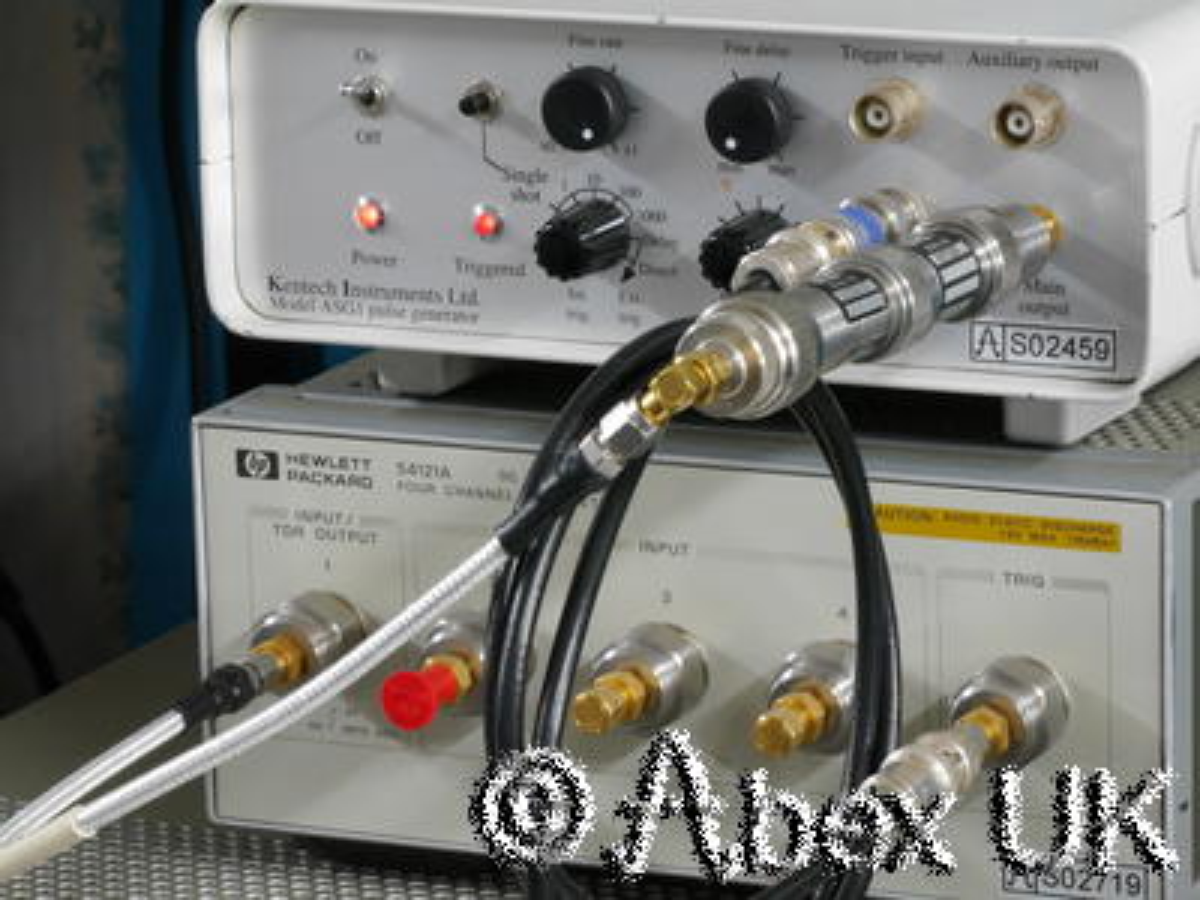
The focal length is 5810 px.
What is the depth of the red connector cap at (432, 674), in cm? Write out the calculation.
Endpoints: (484, 623), (386, 722)
Physical size ≈ 2.8 cm
Apparent size = √((484 - 386)² + (722 - 623)²) = 139 px
Distance = focal length · physical size / apparent size = 5810 · 2.8 / 139 = 117.0 cm
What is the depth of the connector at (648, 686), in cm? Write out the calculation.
Endpoints: (577, 728), (699, 642)
Physical size ≈ 3.0 cm
Apparent size = √((699 - 577)² + (728 - 642)²) = 149 px
Distance = focal length · physical size / apparent size = 5810 · 3.0 / 149 = 117.0 cm
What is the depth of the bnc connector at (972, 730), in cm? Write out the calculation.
Endpoints: (912, 802), (1055, 670)
Physical size ≈ 3.7 cm
Apparent size = √((1055 - 912)² + (802 - 670)²) = 195 px
Distance = focal length · physical size / apparent size = 5810 · 3.7 / 195 = 110.2 cm
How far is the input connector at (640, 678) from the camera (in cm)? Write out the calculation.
Endpoints: (577, 729), (700, 641)
Physical size ≈ 3.0 cm
Apparent size = √((700 - 577)² + (729 - 641)²) = 151 px
Distance = focal length · physical size / apparent size = 5810 · 3.0 / 151 = 115.4 cm
